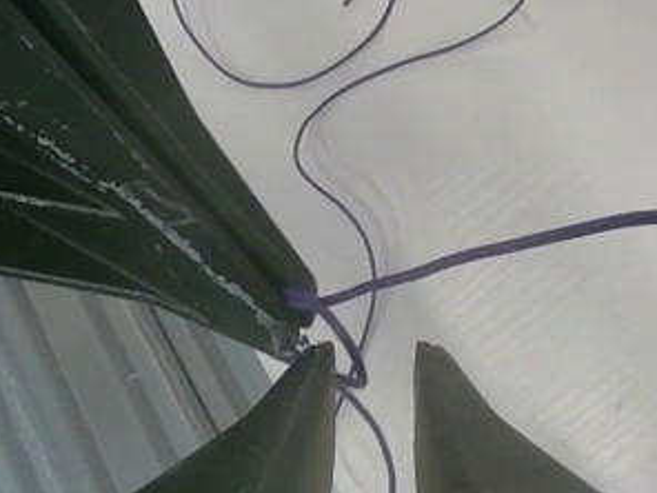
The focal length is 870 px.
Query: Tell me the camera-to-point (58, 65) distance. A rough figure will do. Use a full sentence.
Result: The camera sees point (58, 65) at a depth of 0.14 m.
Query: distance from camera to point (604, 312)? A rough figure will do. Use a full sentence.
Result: The distance from the camera to point (604, 312) is 0.31 m.
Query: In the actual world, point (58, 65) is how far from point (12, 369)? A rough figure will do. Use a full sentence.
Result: In the real scene, point (58, 65) and point (12, 369) are separated by 0.28 m, point to point.
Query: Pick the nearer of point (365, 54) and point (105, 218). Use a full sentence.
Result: Between point (365, 54) and point (105, 218), the lens is nearest to point (105, 218).
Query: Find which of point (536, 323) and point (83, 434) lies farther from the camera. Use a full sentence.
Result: Of point (536, 323) and point (83, 434), the more remote from the camera is point (83, 434).
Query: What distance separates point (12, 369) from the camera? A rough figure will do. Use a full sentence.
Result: Point (12, 369) lies at roughly 0.39 m from the camera.
